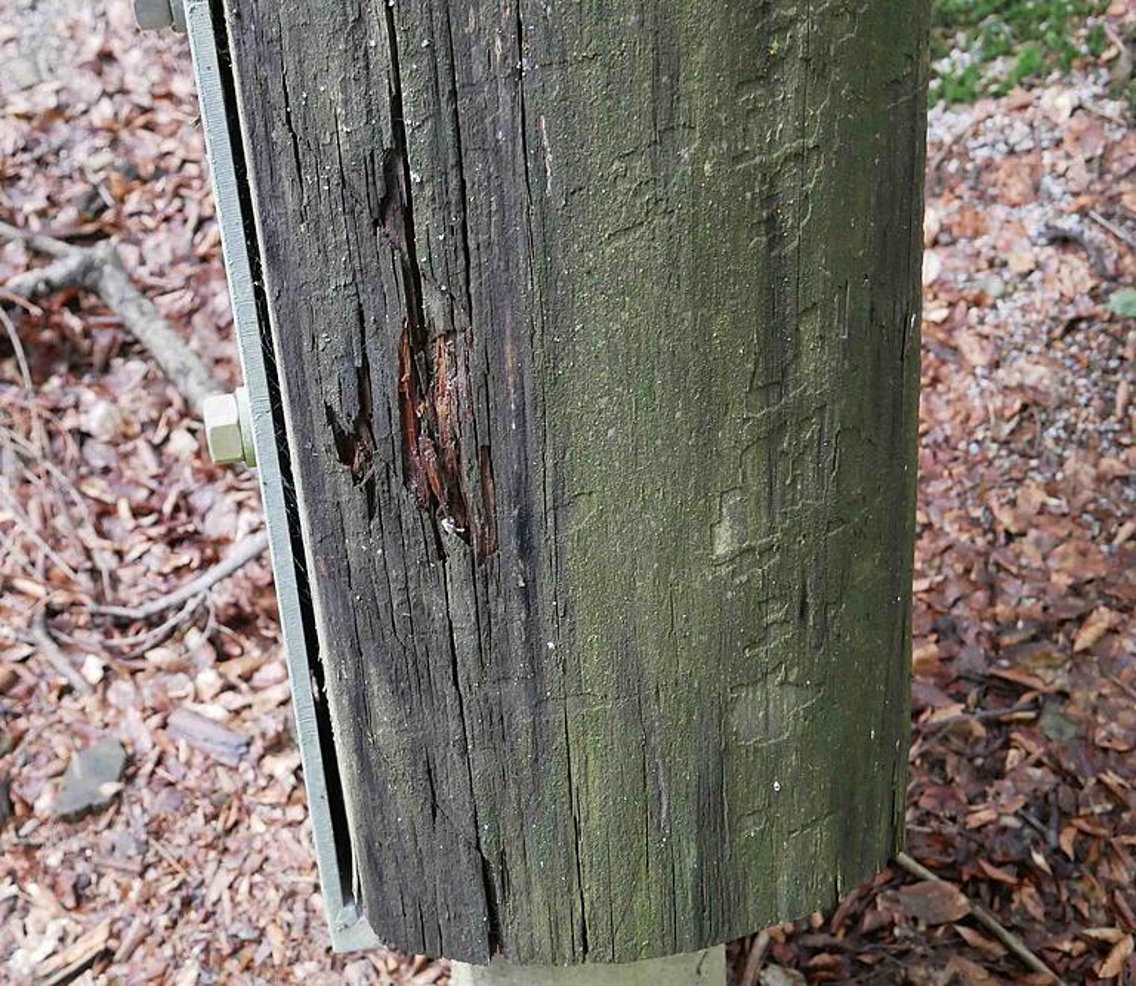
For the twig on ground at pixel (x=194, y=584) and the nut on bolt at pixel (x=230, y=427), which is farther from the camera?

the twig on ground

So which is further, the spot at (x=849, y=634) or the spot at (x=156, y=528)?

the spot at (x=156, y=528)

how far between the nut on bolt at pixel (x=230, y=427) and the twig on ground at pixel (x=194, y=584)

16.9 inches

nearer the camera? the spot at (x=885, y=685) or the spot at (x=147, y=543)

the spot at (x=885, y=685)

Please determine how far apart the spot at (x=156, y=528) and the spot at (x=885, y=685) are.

22.0 inches

